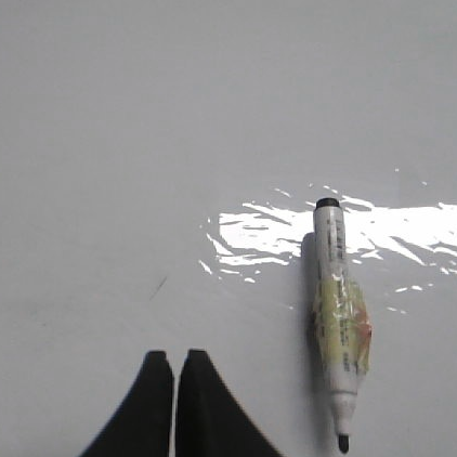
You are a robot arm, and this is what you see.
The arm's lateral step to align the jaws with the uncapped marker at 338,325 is 8 cm to the right.
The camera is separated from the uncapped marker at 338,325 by 27 cm.
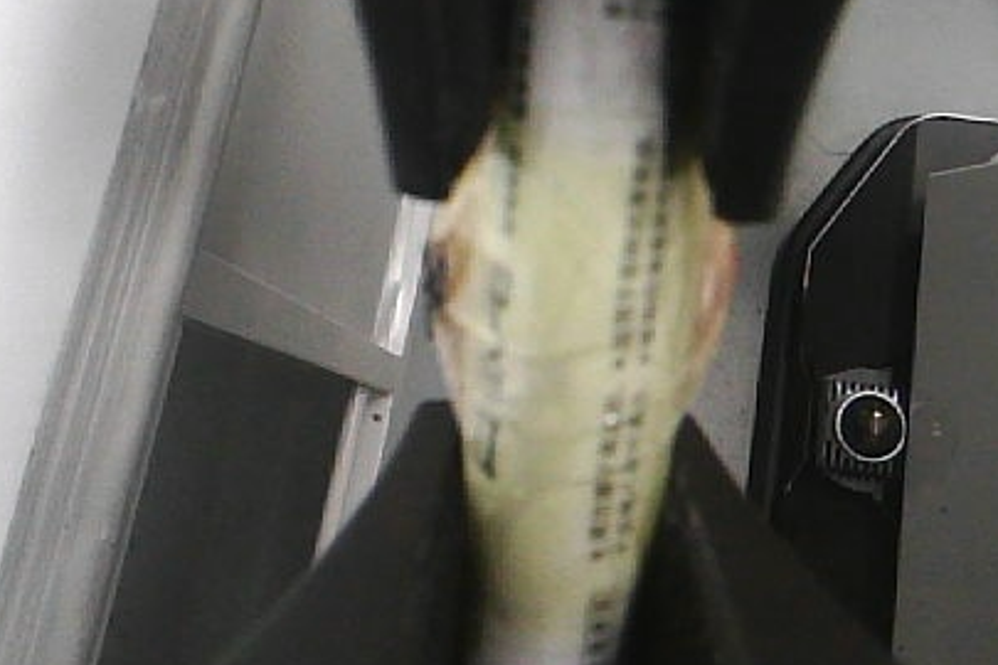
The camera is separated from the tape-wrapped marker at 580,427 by 9 cm.
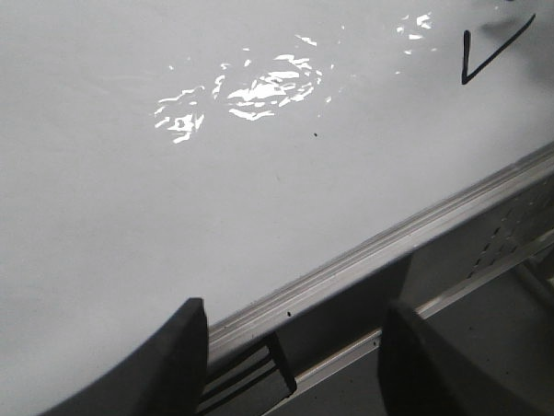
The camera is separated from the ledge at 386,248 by 27 cm.
